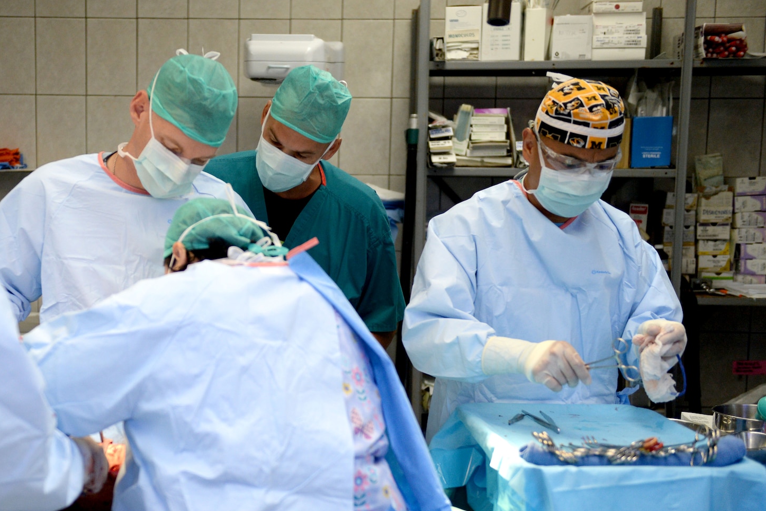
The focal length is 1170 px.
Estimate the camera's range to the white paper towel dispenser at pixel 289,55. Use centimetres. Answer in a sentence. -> In this image, the depth of the white paper towel dispenser at pixel 289,55 is roughly 393.6 cm.
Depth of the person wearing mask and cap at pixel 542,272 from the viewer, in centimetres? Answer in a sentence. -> The camera is separated from the person wearing mask and cap at pixel 542,272 by 270.7 cm.
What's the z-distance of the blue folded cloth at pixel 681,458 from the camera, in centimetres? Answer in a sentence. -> In camera coordinates, the blue folded cloth at pixel 681,458 has a depth of 220.5 cm.
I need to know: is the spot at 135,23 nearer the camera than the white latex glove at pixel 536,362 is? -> No
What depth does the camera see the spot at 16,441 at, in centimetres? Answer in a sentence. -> Relative to the camera, the spot at 16,441 sits at a depth of 174.5 cm.
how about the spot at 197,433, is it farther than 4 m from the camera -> No
